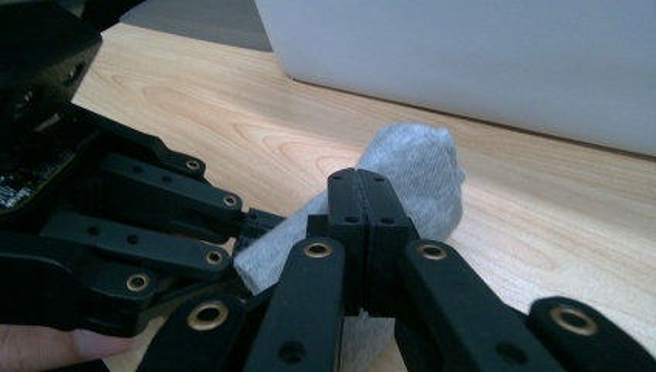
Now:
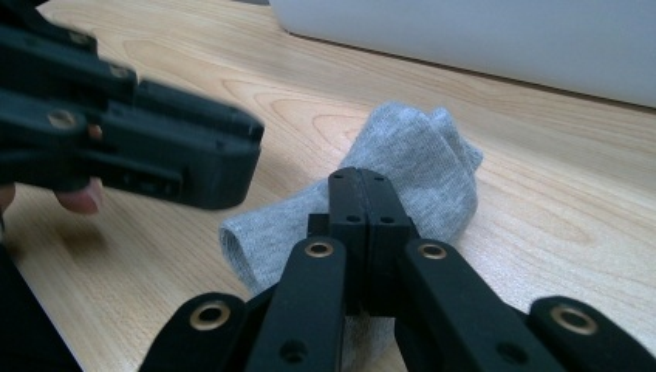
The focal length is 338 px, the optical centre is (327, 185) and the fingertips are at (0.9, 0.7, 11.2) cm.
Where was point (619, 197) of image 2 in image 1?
[581, 228]
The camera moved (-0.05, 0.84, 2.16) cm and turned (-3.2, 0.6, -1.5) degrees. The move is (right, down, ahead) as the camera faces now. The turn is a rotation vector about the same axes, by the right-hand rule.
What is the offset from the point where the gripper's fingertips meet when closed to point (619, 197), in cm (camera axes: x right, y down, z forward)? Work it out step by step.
In image 1: (581, 228)
Lens distortion: small
Corrected for the turn = (581, 228) rotated by (3.2, -0.6, 1.5) degrees = (573, 215)
Disparity in x = 573 − 619 = -46 px
Pixels from centre = 573 − 327 = 246 px
Depth = (focal length × move right − pixels from centre × move ahead) / disparity = (338 × (-0.05) − 246 × 2.16) / (-46) = (-16.9 − 531.36) / (-46) = -548.26 / (-46) = 11.9 cm
Right of the camera = (x − centre x) × depth / focal length = (619 − 327) × 11.9 / 338 = 10.3 cm
Down from the camera = (y − centre y) × depth / focal length = (197 − 185) × 11.9 / 338 = 0.4 cm
From the fingertips = (right, down, depth) − fingertips = (10.3, 0.4, 11.9) − (0.9, 0.7, 11.2) = (9.4, -0.3, 0.7) cm
Between the fingers? no
